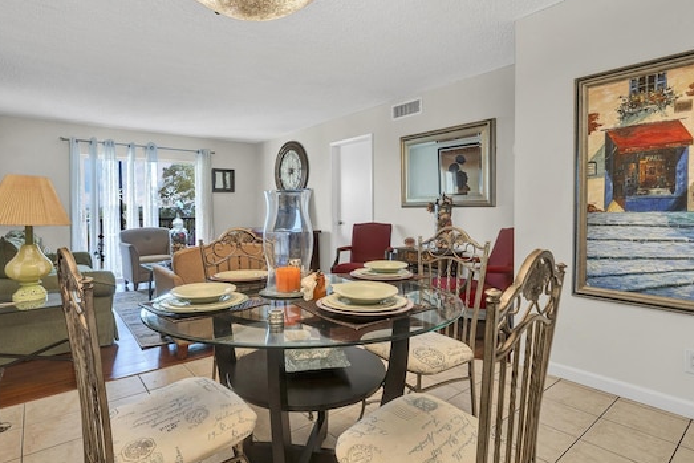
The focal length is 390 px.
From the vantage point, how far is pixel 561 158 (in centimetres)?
255

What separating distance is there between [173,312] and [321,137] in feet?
15.2

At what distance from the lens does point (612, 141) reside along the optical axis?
7.66 ft

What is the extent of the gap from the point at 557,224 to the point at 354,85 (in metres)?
2.36

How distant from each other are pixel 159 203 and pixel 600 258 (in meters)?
5.91

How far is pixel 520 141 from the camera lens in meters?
2.74

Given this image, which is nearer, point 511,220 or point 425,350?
point 425,350

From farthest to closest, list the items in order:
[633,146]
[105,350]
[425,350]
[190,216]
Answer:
[190,216], [105,350], [633,146], [425,350]

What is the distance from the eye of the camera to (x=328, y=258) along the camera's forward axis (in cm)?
574

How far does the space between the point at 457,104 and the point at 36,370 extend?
4.16 m

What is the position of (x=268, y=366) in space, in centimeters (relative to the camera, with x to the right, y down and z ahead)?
(-27, 45, 131)

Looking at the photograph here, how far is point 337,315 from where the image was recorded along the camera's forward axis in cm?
136

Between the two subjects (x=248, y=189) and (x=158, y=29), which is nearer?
(x=158, y=29)

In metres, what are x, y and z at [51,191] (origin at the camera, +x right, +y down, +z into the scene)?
(-1.56, -0.21, 1.96)

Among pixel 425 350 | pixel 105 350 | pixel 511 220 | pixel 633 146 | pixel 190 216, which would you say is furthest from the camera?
pixel 190 216

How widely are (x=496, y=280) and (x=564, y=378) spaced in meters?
0.82

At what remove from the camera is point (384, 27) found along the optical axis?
2.70 metres

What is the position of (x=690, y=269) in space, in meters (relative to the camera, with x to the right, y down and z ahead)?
(1.73, 0.19, 2.12)

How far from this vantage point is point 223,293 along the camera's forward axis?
4.75 ft

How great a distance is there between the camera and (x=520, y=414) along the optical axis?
0.95 m

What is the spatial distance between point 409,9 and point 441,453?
244 centimetres

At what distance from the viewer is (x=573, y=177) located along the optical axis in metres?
2.49

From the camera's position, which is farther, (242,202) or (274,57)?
(242,202)
